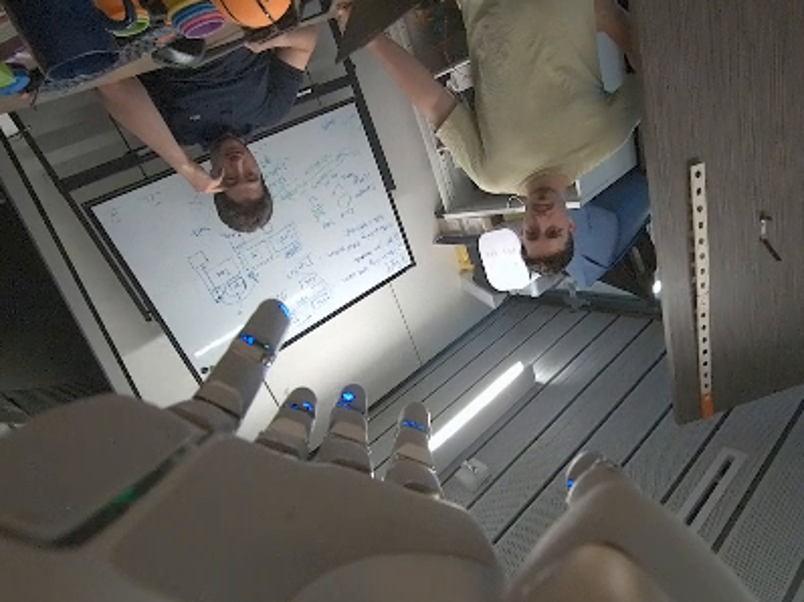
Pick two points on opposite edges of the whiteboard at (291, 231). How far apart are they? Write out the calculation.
Actual size: about 112.7 cm
Endpoints: (142, 290), (386, 194)
Size in the image = sqrt((386 - 142)^2 + (290 - 194)^2) = 262 px
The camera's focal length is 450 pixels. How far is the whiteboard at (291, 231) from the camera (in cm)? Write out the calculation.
Depth = focal length * actual size / size in the image = 450 * 112.7 / 262 = 193.6 cm
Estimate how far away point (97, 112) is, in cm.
170.7
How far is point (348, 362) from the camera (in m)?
2.581
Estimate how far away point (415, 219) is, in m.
2.624
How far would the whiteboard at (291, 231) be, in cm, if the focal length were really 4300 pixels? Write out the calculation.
Depth = focal length * actual size / size in the image = 4300 * 112.7 / 262 = 1849.7 cm
